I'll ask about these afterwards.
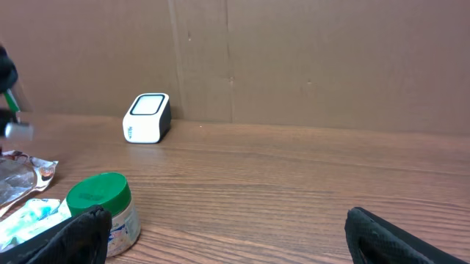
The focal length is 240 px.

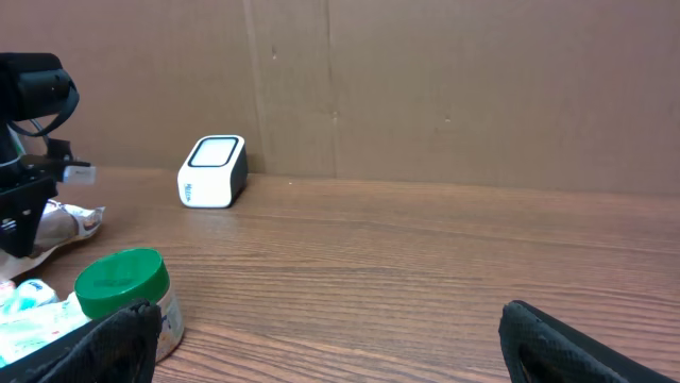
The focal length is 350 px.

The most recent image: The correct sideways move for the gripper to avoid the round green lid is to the right.
